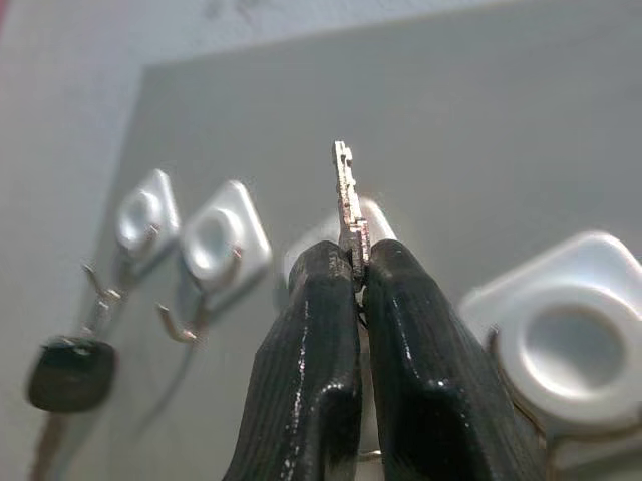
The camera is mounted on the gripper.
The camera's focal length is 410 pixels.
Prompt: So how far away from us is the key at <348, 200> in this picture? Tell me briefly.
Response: Approximately 4.5 in.

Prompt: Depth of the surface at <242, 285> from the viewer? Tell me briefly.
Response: The surface at <242, 285> sits about 6.2 in away.

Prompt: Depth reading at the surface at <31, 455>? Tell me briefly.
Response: 8.7 in, roughly.

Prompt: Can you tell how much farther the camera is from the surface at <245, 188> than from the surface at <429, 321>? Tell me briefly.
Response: 4.0 in behind.

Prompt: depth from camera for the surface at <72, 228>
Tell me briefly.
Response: Looks like 10.3 in.

